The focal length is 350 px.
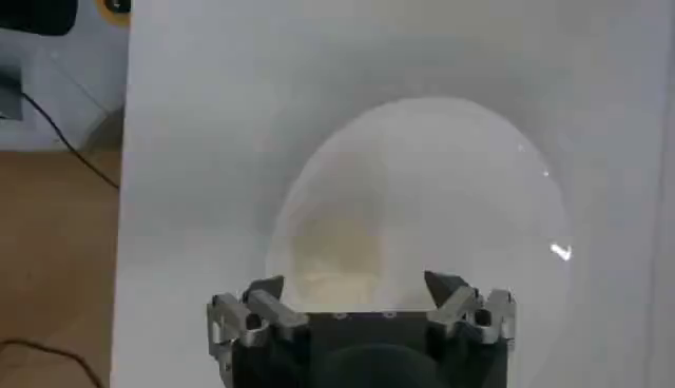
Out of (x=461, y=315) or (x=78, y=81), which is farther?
(x=78, y=81)

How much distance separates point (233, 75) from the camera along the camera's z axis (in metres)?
0.284

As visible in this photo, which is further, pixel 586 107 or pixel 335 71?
pixel 586 107

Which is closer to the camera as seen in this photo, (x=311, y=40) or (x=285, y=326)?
(x=285, y=326)

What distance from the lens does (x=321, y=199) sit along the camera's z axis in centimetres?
29.2

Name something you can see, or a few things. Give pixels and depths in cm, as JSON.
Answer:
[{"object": "baozi", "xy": [335, 248], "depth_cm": 30.2}]

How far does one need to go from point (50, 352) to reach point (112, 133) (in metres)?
0.554

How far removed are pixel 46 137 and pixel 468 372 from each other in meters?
0.878

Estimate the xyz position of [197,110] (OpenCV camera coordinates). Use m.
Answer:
(-0.115, -0.072, 0.277)

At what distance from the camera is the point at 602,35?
387 mm

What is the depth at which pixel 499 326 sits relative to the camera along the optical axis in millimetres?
127

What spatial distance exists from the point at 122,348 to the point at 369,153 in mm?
253

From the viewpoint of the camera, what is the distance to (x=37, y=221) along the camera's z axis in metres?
0.792

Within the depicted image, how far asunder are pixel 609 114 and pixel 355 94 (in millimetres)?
307

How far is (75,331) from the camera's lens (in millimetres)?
822

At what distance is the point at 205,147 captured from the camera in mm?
279

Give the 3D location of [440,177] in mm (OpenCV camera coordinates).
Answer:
(96, -20, 328)

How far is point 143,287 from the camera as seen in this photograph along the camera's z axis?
26.9 centimetres
